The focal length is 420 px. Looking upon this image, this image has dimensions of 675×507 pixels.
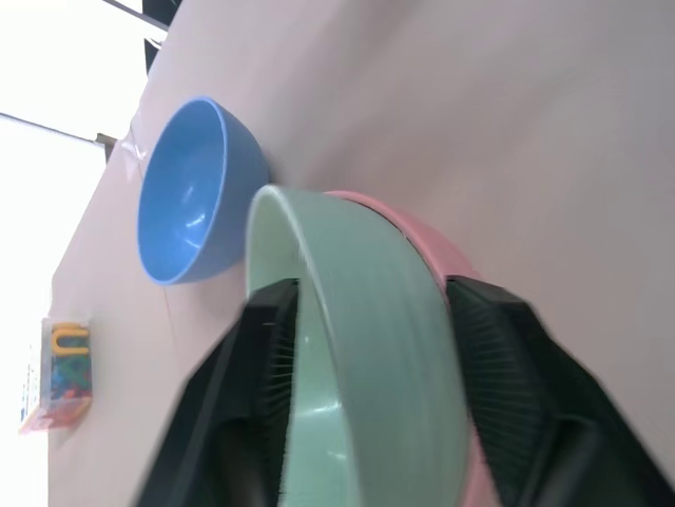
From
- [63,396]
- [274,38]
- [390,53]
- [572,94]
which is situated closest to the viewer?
[572,94]

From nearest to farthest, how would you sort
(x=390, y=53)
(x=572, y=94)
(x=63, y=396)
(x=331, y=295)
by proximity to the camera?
(x=331, y=295)
(x=572, y=94)
(x=390, y=53)
(x=63, y=396)

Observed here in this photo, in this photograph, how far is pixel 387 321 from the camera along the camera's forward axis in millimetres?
89

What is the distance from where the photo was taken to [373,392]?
0.081 m

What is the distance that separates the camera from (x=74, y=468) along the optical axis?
546 mm

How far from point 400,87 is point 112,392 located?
0.465 meters

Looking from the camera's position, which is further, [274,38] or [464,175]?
[274,38]

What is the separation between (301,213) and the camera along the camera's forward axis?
103 millimetres

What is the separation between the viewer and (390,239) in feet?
0.356

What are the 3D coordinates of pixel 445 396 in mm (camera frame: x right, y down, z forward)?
(23, 30, 88)

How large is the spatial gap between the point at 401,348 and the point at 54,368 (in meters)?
0.579

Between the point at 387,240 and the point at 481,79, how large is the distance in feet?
0.426

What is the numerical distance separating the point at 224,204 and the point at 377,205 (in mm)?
139

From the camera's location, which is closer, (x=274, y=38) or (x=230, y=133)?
(x=230, y=133)

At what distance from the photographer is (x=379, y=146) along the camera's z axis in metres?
0.237

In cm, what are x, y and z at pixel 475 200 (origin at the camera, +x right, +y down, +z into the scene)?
(6.3, -2.4, 19.0)

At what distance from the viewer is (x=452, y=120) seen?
0.204 m

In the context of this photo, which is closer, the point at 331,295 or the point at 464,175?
the point at 331,295

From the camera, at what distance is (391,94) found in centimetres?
23.5

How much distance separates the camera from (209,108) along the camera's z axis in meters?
0.305

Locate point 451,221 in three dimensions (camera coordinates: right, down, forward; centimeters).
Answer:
(5.4, -1.5, 19.7)

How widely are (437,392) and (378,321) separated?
0.063ft

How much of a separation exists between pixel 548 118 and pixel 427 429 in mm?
143
